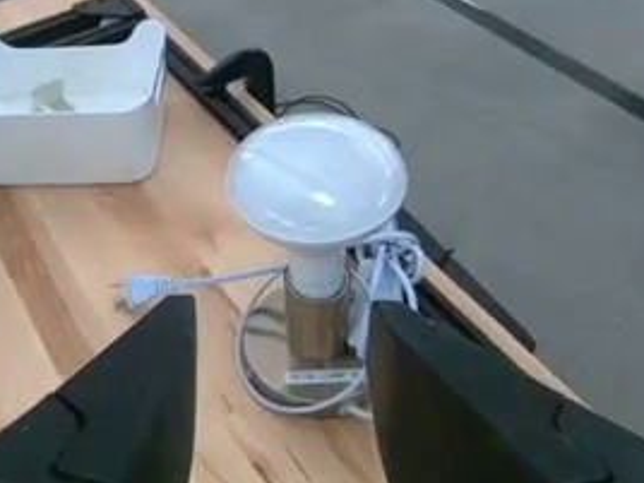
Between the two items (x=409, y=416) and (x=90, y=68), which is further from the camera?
(x=90, y=68)

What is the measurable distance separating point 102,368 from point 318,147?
0.351 metres

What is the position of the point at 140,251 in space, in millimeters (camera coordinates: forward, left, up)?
(596, 142, -8)

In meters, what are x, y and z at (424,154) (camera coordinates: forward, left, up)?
(2.043, -0.250, 0.222)

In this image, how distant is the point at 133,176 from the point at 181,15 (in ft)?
6.711

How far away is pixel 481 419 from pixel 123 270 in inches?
21.02

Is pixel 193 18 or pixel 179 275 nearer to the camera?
pixel 179 275

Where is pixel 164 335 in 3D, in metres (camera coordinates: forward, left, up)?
(0.091, 0.019, -0.011)

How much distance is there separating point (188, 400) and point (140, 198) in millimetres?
565

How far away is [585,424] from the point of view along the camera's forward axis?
0.075 m

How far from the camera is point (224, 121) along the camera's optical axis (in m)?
0.704

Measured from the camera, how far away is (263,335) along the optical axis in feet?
1.730

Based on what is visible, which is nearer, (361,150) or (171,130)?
(361,150)

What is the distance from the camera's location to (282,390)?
1.637ft

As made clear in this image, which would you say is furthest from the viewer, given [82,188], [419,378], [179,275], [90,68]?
[90,68]

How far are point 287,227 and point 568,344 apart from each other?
1361mm

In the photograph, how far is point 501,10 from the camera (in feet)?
8.306

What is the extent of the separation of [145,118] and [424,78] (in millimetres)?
1766

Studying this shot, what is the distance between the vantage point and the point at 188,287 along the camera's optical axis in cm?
56.7

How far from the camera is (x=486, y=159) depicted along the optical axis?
203.6 cm

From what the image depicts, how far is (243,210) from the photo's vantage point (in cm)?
40.2

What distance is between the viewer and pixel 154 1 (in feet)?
8.591

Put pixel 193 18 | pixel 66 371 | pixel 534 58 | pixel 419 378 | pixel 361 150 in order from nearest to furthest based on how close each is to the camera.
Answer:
pixel 419 378 < pixel 361 150 < pixel 66 371 < pixel 534 58 < pixel 193 18
